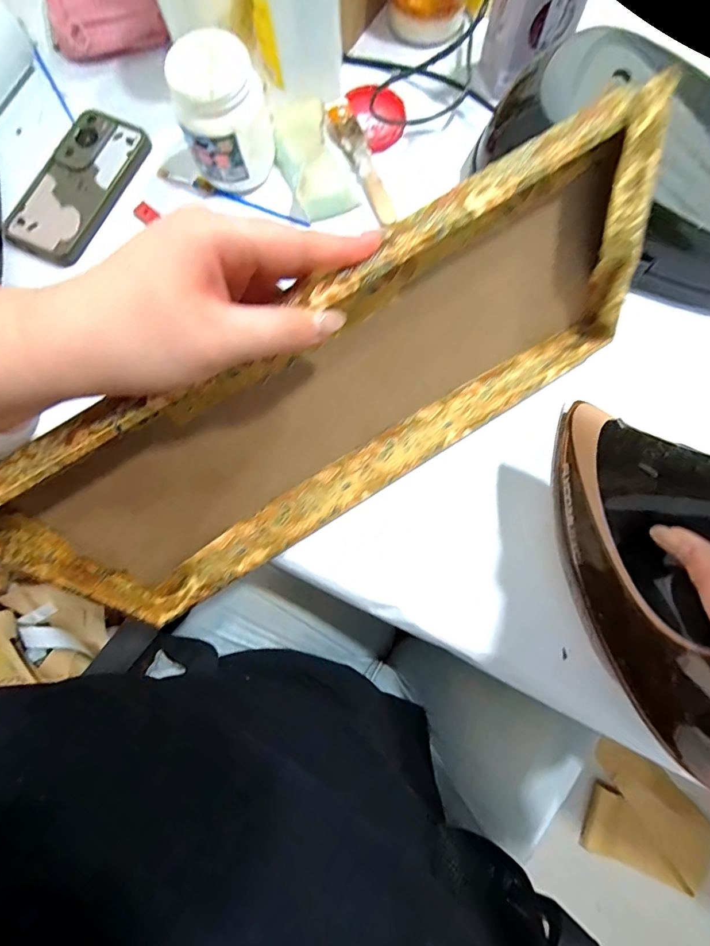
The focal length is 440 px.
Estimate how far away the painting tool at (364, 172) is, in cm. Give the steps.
Edges: (332, 105), (389, 225)
True size across the view ~ 12.8 cm
Apparent size = sqrt((389 - 332)**2 + (225 - 105)**2) = 133 px
Depth = focal length * true size / apparent size = 440 * 12.8 / 133 = 42.3 cm
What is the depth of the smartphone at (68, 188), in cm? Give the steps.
Edges: (122, 120), (33, 255)
True size across the view ~ 16.0 cm
Apparent size = sqrt((122 - 33)**2 + (255 - 120)**2) = 162 px
Depth = focal length * true size / apparent size = 440 * 16.0 / 162 = 43.5 cm
